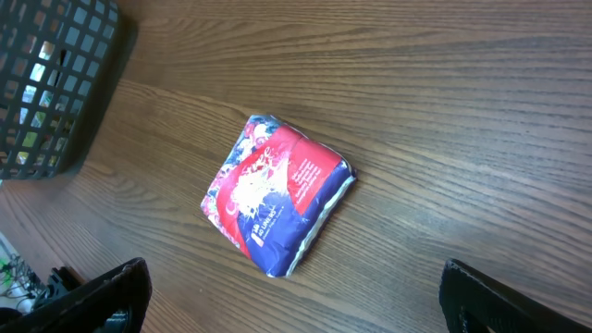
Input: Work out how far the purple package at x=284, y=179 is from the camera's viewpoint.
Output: Roughly 28.4 cm.
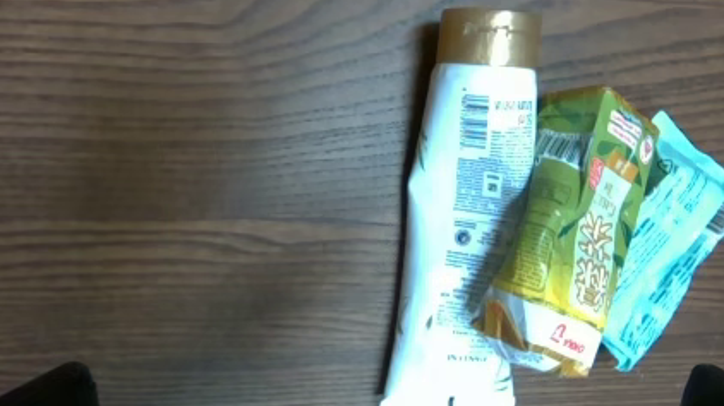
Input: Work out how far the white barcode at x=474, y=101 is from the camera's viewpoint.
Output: Roughly 25.7 cm.
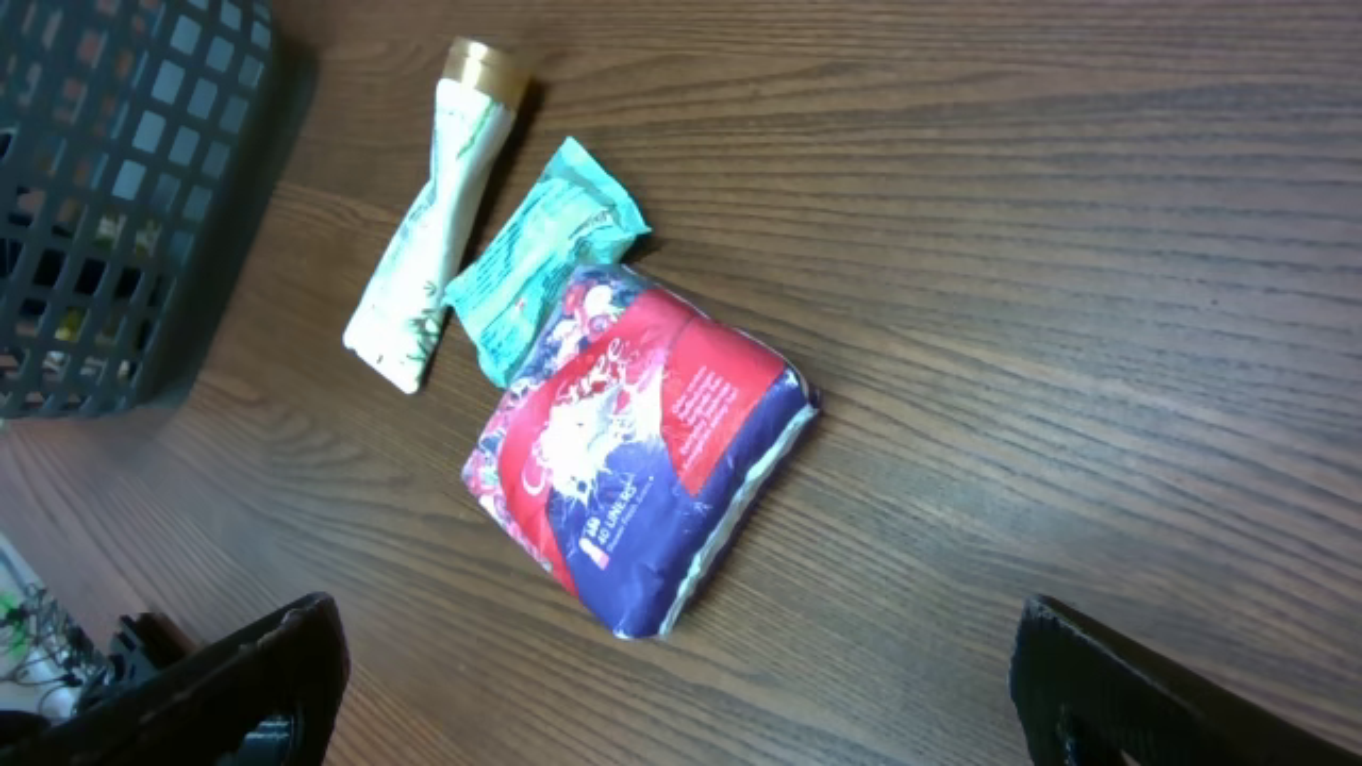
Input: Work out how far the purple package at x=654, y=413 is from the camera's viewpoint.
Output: Roughly 28.5 cm.
